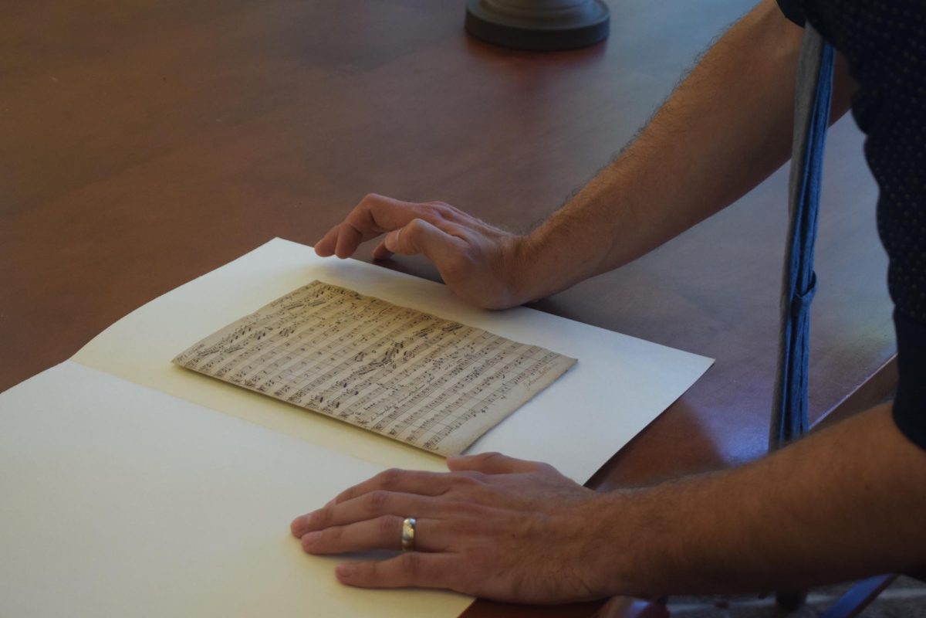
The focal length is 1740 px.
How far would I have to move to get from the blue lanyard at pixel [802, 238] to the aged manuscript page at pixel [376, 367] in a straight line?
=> 29.3 centimeters
